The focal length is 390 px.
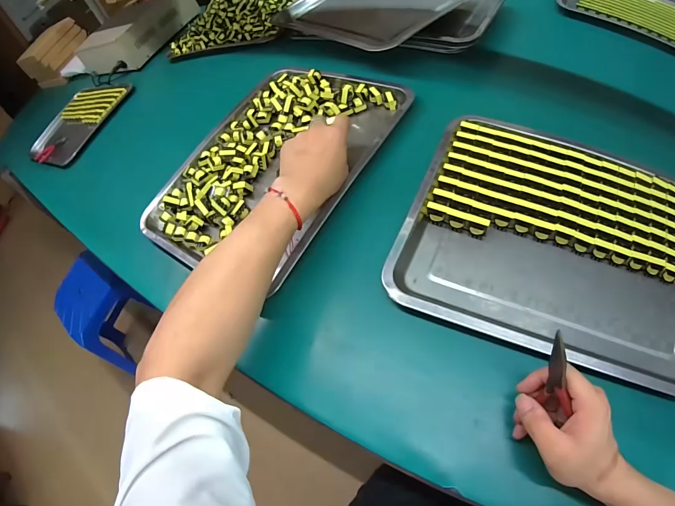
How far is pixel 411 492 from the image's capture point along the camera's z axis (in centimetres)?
43.7

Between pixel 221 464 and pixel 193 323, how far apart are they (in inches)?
4.64

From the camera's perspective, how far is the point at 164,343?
0.945 ft

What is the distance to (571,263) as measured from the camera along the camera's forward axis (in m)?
0.372

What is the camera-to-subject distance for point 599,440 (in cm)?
22.5

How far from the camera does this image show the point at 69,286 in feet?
3.437

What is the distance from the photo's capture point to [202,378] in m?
0.291

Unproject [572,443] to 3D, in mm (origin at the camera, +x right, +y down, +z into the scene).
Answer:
(182, 147, 230)

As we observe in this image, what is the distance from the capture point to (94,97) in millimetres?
874

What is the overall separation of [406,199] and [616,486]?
0.398 meters

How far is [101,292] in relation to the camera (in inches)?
38.73

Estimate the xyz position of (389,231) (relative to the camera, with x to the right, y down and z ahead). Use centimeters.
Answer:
(6.0, -2.5, 44.7)

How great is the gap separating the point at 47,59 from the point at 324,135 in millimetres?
1358

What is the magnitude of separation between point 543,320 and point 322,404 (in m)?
0.239

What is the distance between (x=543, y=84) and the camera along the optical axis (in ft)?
1.875

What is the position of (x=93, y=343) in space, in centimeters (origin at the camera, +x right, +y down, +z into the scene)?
(-73.4, 26.7, 96.0)
